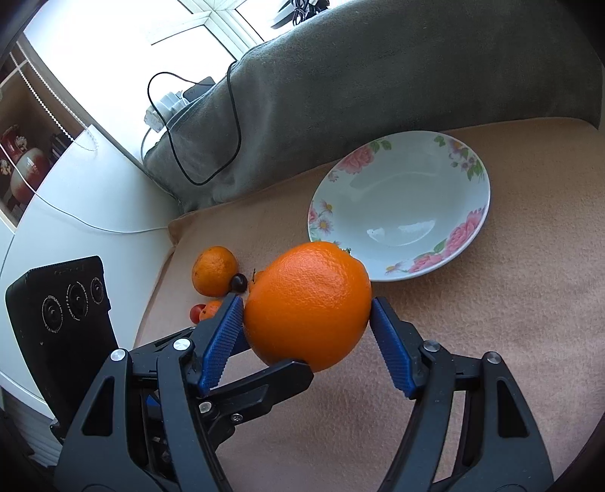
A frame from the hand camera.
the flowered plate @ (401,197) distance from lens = 216 mm
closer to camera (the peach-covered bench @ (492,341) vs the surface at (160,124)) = The peach-covered bench @ (492,341)
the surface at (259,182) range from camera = 348 mm
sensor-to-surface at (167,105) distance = 310 mm
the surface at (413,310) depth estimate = 156 mm
